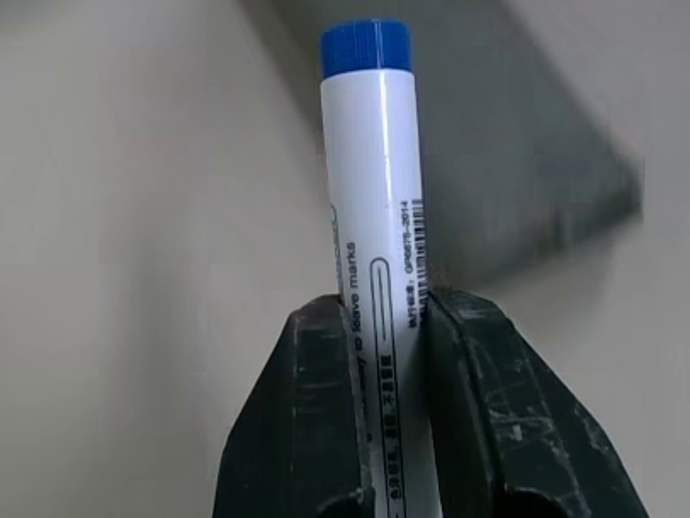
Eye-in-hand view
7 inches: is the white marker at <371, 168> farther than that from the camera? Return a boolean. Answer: false
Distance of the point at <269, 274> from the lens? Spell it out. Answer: seven inches
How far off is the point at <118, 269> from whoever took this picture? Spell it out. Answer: seven inches
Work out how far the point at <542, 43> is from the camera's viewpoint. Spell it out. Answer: eight inches
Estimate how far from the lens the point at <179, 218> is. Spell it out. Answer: seven inches
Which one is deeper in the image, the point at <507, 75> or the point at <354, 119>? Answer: the point at <507, 75>
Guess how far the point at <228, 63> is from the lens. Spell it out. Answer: eight inches
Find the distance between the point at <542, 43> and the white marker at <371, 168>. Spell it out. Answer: five inches
